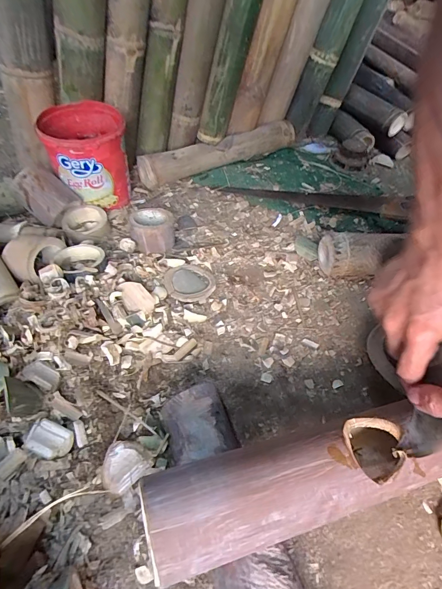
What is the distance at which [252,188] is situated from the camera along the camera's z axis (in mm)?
742

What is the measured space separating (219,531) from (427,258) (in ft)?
0.905

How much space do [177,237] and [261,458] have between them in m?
0.437

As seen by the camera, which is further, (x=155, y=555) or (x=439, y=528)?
(x=439, y=528)

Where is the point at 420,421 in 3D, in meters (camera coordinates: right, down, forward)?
(0.180, 0.115, 0.307)

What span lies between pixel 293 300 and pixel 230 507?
35.8 cm

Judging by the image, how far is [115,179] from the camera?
0.620 metres

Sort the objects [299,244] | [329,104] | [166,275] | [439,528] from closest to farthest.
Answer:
[439,528]
[166,275]
[299,244]
[329,104]

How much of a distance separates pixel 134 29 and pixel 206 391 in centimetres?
60.6

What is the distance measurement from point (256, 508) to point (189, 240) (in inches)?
18.01

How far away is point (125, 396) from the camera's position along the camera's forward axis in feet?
1.434

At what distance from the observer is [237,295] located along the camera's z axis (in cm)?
56.2

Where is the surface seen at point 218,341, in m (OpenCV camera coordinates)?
(-0.004, 0.071, 0.508)

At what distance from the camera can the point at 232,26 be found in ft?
2.254

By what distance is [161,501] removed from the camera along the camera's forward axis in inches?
10.07

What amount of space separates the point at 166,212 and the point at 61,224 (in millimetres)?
197

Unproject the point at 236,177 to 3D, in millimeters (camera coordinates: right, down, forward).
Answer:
(35, -259, 754)

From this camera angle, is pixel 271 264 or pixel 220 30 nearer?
pixel 271 264

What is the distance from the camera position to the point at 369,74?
95.1cm

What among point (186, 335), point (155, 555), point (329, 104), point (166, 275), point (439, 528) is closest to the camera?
point (155, 555)

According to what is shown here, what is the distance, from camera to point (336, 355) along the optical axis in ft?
1.636

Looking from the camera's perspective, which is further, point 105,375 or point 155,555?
point 105,375

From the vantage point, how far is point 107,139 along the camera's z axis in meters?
0.549
